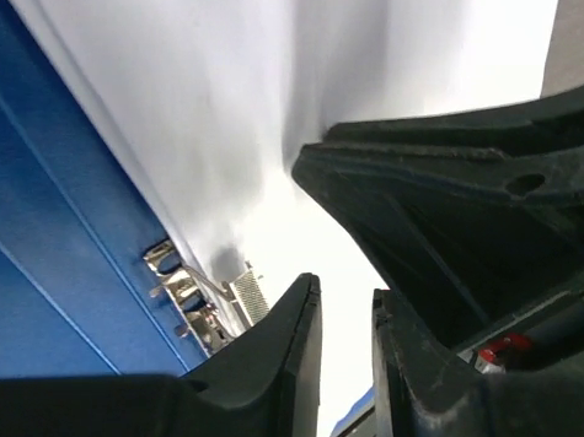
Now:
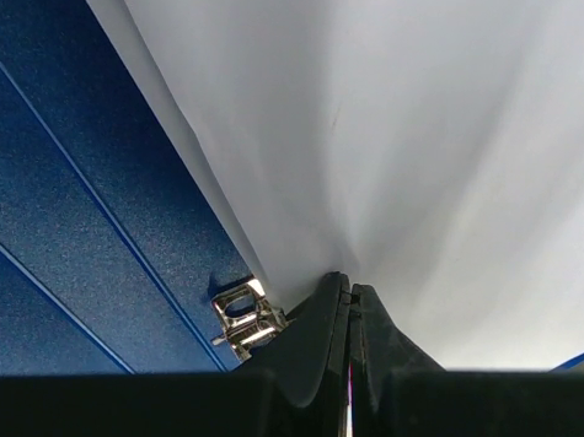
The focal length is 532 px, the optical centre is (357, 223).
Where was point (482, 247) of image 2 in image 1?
hidden
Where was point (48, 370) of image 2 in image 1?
out of view
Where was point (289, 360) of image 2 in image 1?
on the gripper
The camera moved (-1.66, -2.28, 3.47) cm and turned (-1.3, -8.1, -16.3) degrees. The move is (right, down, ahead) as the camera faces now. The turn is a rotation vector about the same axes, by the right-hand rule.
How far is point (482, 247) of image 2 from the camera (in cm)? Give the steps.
Match in image 1: hidden, so can't triangulate
Estimated depth ≈ 18.8 cm
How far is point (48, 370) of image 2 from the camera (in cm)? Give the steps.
Match in image 1: out of view, so can't triangulate
Estimated depth ≈ 12.2 cm
